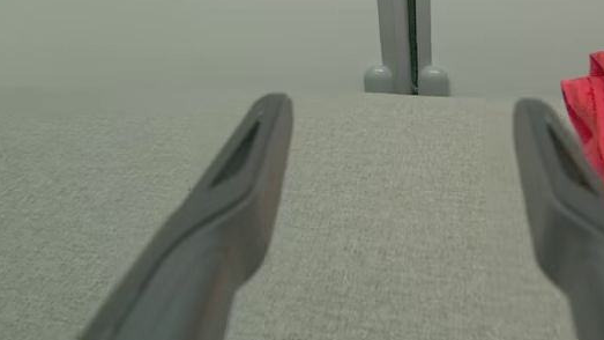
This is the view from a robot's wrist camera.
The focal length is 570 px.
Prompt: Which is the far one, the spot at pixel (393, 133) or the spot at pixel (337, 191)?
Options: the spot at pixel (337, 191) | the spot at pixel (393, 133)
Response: the spot at pixel (393, 133)

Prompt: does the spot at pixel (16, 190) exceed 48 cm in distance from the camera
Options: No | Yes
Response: No

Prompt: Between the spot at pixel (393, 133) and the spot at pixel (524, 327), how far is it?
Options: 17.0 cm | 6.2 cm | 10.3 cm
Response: 17.0 cm

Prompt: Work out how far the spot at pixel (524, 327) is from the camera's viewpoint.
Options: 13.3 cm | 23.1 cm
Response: 23.1 cm

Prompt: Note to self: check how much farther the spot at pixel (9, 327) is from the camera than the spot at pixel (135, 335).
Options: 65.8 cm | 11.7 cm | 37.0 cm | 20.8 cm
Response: 20.8 cm

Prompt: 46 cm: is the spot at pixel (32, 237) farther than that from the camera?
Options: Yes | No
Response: No

